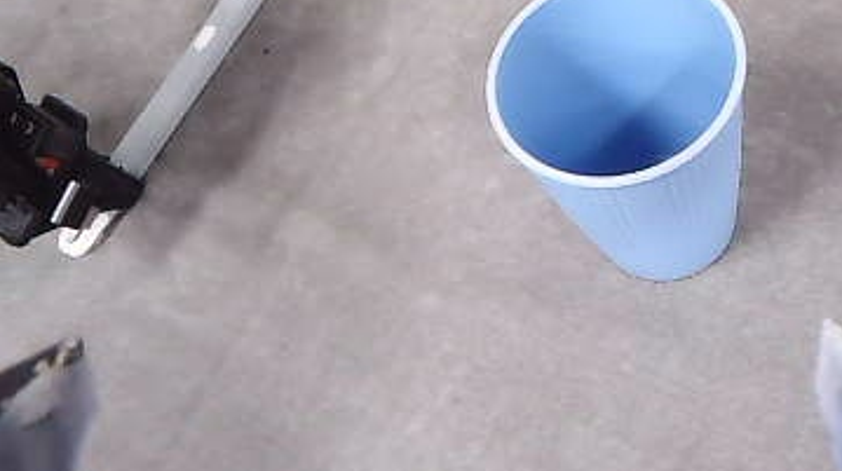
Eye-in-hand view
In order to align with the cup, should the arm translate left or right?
right
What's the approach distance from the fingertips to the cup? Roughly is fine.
roughly 26cm
